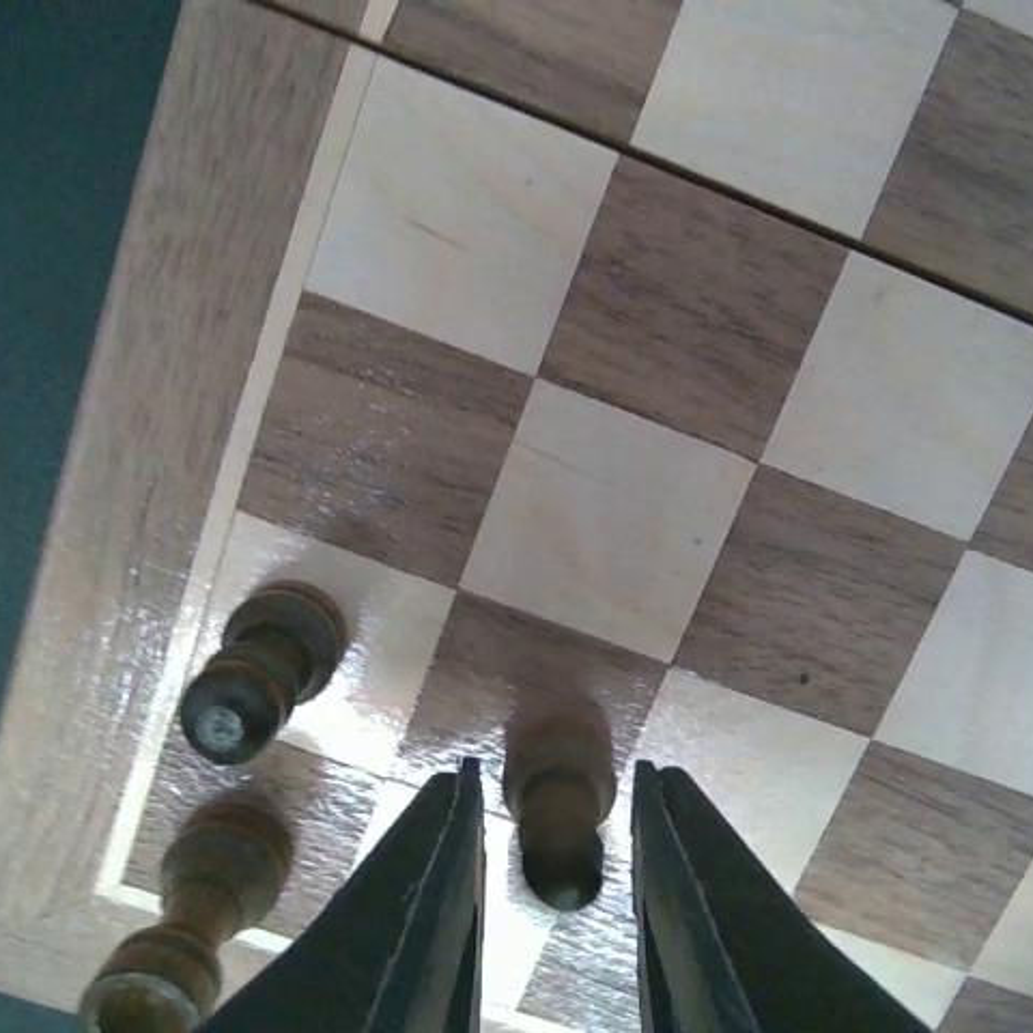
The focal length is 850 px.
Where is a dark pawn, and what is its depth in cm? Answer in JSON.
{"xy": [560, 801], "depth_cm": 10.0}
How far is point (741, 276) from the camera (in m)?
0.103
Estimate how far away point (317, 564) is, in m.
0.111
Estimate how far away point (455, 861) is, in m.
0.068
